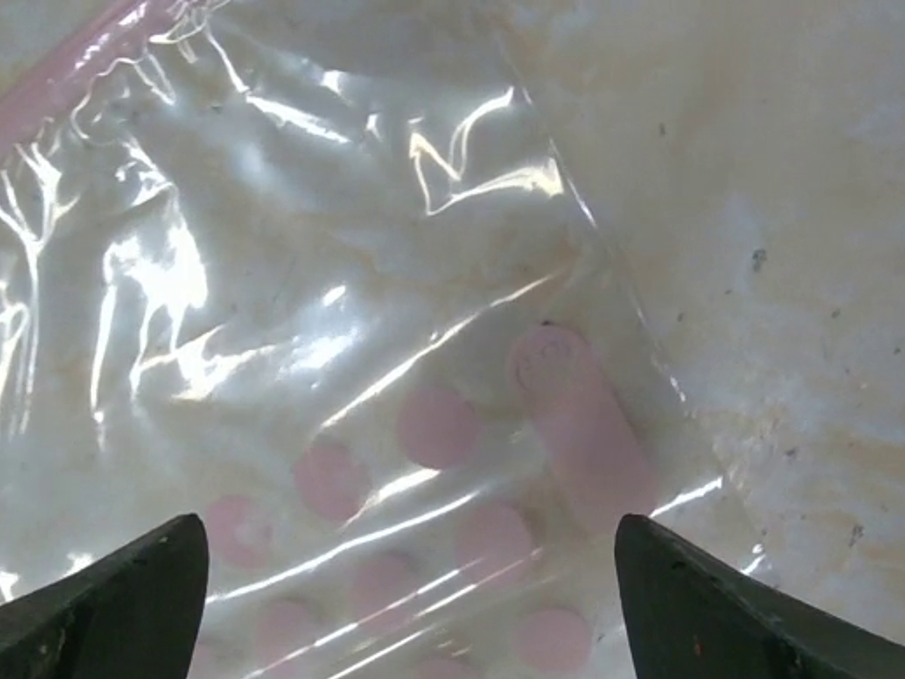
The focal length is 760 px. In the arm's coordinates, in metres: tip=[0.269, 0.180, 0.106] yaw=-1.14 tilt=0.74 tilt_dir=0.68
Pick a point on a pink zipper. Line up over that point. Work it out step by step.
Pink zipper: pixel (112, 35)
Spot straight below the gripper: (478, 446)
Error right in the picture ≈ -0.116 m
Error up in the picture ≈ 0.125 m
Picture right, in the arm's axes = (cos(yaw), sin(yaw)) = (cos(-1.14), sin(-1.14)) = (0.418, -0.909)
Picture up, in the arm's axes = (-sin(yaw), cos(yaw)) = (0.909, 0.418)
Move = error right × picture right + error up × picture up = -0.116 × (0.418, -0.909) + 0.125 × (0.909, 0.418) = (0.065, 0.158) m
Goal = tip + move = (0.269, 0.180) + (0.065, 0.158) = (0.334, 0.338) m
Distance to move = √(0.065² + 0.158²) = 0.171 m
Already lined up (within 0.02 m)? 0.171 ≥ 0.02, so no
